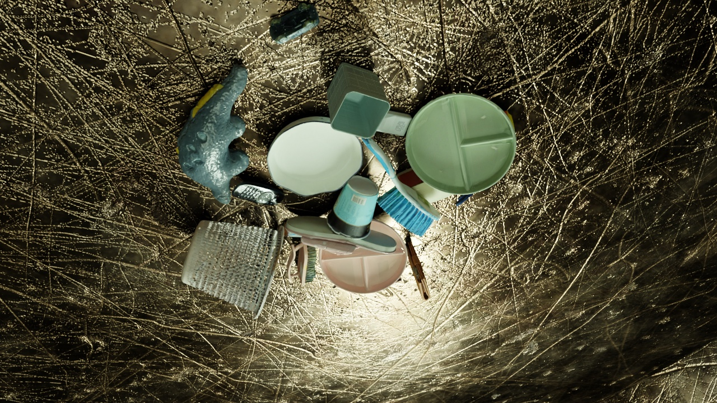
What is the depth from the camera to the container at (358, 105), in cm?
96.9
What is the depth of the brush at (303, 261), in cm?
133.2
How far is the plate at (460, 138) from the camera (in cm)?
108.8
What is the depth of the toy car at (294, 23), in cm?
88.3
